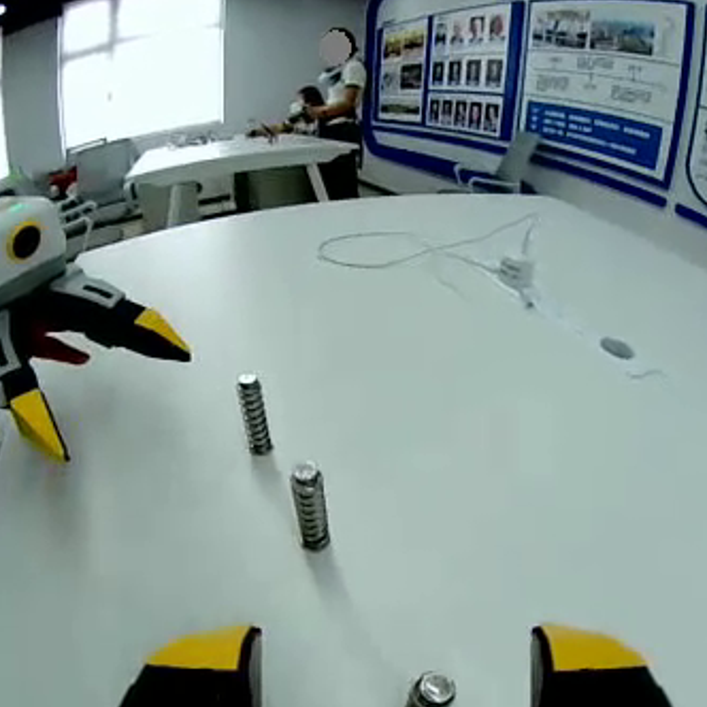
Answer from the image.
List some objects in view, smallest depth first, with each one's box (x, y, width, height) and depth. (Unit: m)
metal spring cylinder: [290, 462, 40, 90], 0.211 m
metal spring cylinder: [236, 373, 37, 83], 0.265 m
white power strip: [498, 256, 37, 38], 0.518 m
white table: [126, 134, 230, 94], 1.701 m
gray mesh chair: [68, 138, 70, 90], 2.328 m
gray mesh chair: [454, 132, 87, 62], 2.390 m
blue white wall poster: [426, 4, 85, 132], 2.617 m
blue white wall poster: [377, 17, 51, 107], 3.101 m

